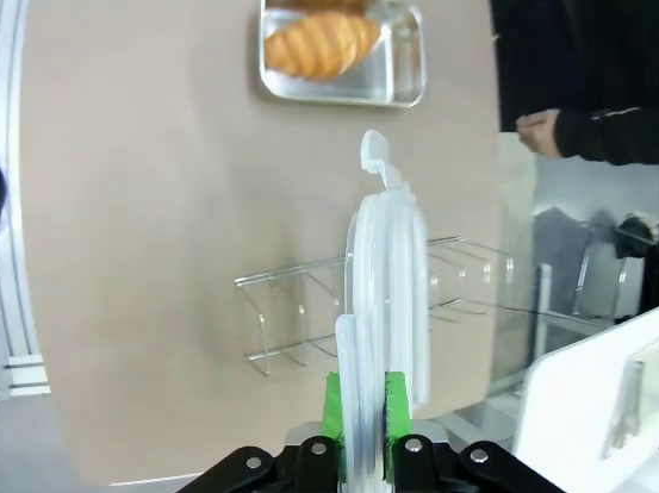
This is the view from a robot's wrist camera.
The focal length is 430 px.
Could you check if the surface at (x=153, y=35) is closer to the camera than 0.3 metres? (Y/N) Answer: N.
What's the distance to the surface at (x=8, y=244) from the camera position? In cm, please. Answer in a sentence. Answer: The distance between the lens and the surface at (x=8, y=244) is 45.4 centimetres.
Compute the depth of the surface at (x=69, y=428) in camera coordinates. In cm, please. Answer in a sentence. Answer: The surface at (x=69, y=428) sits 39.1 centimetres from the camera.
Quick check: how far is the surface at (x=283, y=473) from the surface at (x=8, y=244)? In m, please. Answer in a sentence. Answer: The straight-line distance between the surface at (x=283, y=473) and the surface at (x=8, y=244) is 0.539 metres.
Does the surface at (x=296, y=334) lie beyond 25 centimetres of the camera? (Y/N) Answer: Y.
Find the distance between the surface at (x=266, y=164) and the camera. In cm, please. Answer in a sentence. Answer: The surface at (x=266, y=164) is at a depth of 45.1 centimetres.
